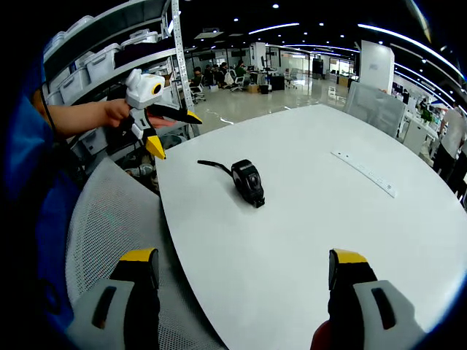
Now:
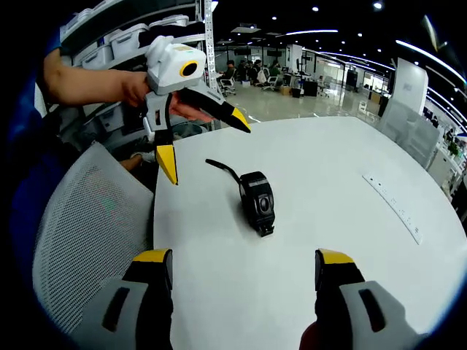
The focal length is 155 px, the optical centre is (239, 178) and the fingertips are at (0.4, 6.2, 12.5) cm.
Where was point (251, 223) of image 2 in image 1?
[246, 198]
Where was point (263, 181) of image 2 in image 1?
[250, 165]
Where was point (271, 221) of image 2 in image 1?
[262, 194]
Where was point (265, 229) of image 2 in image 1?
[258, 201]
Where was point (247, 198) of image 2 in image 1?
[240, 180]
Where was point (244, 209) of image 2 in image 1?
[239, 191]
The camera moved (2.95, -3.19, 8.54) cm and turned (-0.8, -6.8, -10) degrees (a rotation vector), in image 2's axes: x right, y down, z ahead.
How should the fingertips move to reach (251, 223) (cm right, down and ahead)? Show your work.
Same point in image 1: (246, 198)
Lens distortion: too large to triangulate
Estimated depth ≈ 27.5 cm
Right of the camera = (x - centre x) · depth / focal length = (251 - 239) · 27.5 / 155 = 2.1 cm
Down from the camera = (y - centre y) · depth / focal length = (223 - 178) · 27.5 / 155 = 8.0 cm
From the fingertips = (right, down, depth) - fingertips = (2.1, 8.0, 27.5) - (0.4, 6.2, 12.5) = (1.7, 1.8, 15.0) cm
Between the fingers? no
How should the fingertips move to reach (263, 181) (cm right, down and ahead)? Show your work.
Same point in image 1: (250, 165)
Lens distortion: small
Corrected for the turn = (250, 165) rotated by (0.8, 6.8, 10) degrees = (271, 166)
Shift in y = 166 - 181 = -15 px
Pixels from centre = 166 - 178 = -12 px
Depth = (focal length · move down - pixels from centre · move ahead) / shift = (155 · (-3.19) - (-12) · 8.54) / (-15) = (-494.45 - (-102.48)) / (-15) = -391.97 / (-15) = 26.1 cm
Right of the camera = (x - centre x) · depth / focal length = (263 - 239) · 26.1 / 155 = 4.0 cm
Down from the camera = (y - centre y) · depth / focal length = (181 - 178) · 26.1 / 155 = 0.5 cm
From the fingertips = (right, down, depth) - fingertips = (4.0, 0.5, 26.1) - (0.4, 6.2, 12.5) = (3.6, -5.7, 13.6) cm
Between the fingers? no
